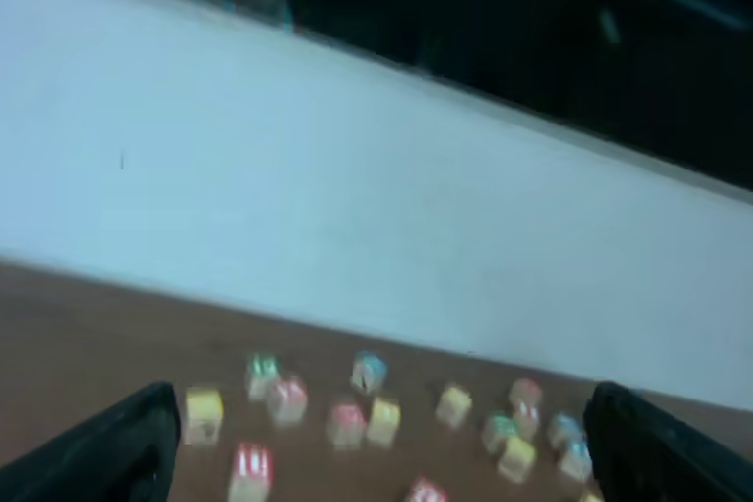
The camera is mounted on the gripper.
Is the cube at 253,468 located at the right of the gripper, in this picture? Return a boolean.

false

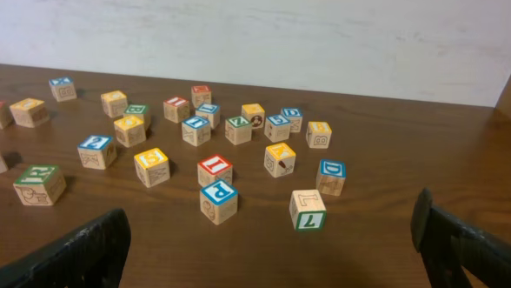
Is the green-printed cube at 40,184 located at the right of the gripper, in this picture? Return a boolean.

false

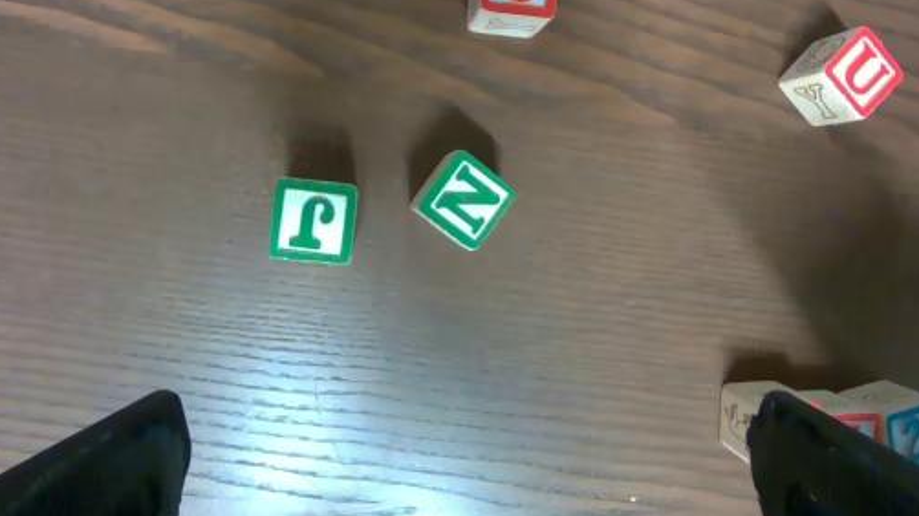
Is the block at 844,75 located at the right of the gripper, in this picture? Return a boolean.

true

